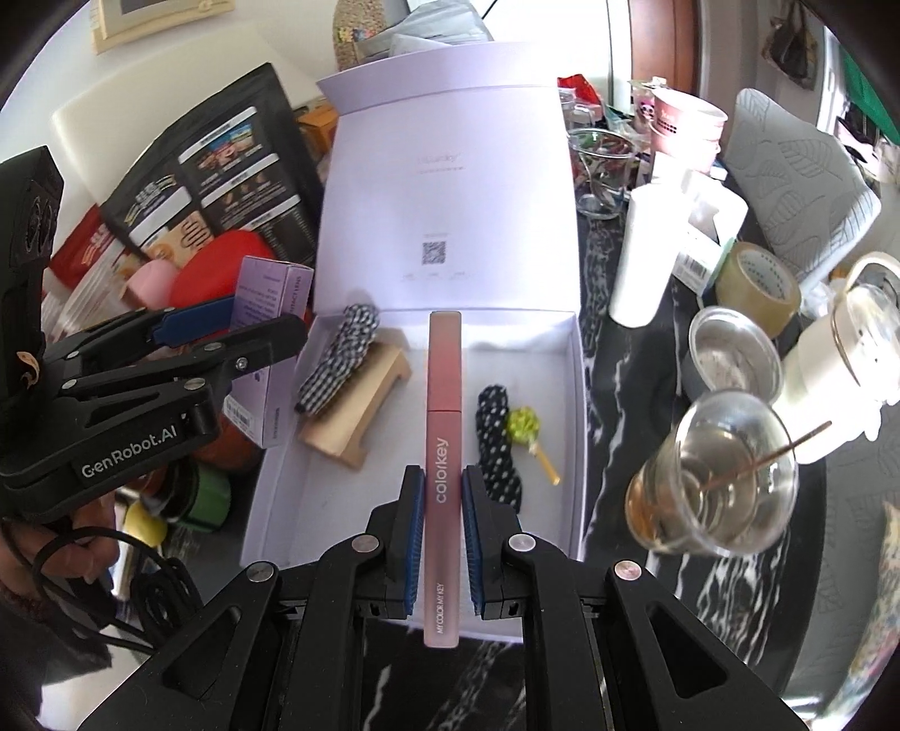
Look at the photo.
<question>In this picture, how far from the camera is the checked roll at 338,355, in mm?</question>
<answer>254 mm</answer>
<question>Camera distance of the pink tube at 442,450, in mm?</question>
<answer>121 mm</answer>
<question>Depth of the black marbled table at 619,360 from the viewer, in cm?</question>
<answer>27.6 cm</answer>
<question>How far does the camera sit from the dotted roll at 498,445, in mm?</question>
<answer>238 mm</answer>
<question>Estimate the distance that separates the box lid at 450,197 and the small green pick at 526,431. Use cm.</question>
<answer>19.2 cm</answer>
